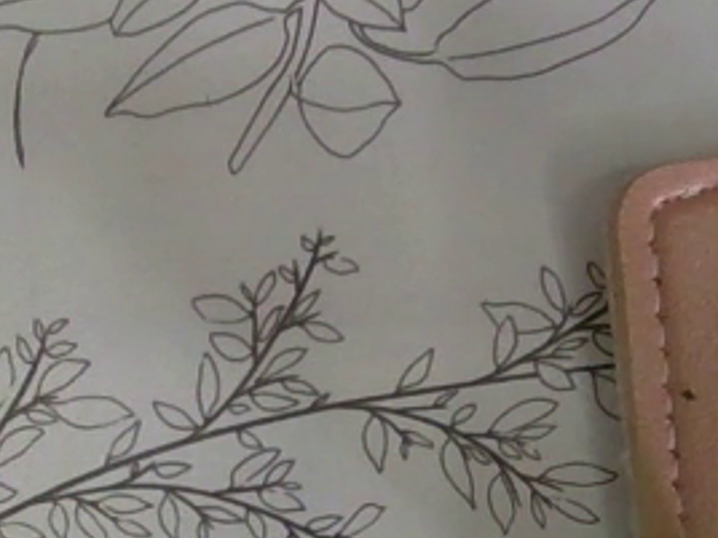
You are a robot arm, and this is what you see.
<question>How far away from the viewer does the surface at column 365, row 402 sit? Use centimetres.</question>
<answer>9.7cm.</answer>
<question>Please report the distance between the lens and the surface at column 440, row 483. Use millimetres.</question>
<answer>97mm.</answer>
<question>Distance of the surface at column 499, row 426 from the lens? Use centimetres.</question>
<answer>9.7cm.</answer>
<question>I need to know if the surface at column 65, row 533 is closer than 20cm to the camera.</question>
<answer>Yes.</answer>
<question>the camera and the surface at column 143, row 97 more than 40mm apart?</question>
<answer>Yes.</answer>
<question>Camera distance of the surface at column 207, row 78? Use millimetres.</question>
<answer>98mm.</answer>
